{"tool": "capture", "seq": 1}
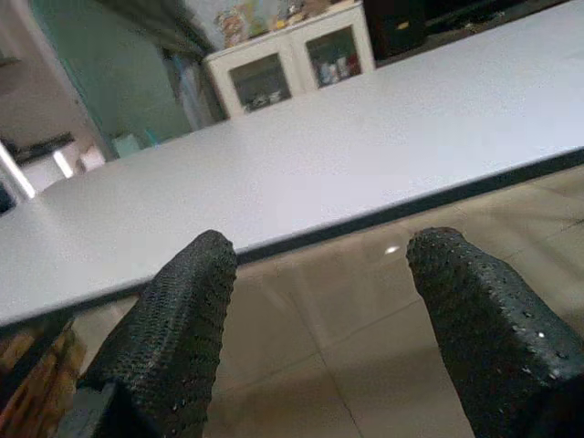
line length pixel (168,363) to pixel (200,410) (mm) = 18
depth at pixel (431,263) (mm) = 93
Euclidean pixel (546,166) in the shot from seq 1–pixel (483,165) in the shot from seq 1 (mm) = 45
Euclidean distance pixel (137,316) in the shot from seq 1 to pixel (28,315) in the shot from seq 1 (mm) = 367
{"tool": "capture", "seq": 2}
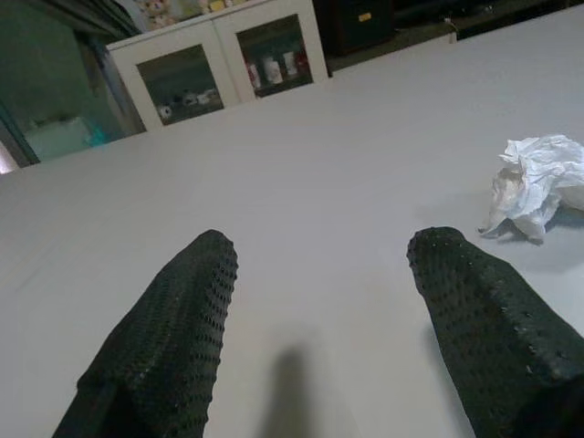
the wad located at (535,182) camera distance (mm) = 165
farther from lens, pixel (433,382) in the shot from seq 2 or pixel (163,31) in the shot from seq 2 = pixel (163,31) in the shot from seq 2
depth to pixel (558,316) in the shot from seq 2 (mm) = 64
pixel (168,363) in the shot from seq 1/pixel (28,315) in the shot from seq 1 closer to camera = pixel (168,363) in the shot from seq 1
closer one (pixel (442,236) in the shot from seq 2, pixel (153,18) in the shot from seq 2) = pixel (442,236) in the shot from seq 2
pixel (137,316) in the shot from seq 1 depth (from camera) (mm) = 68
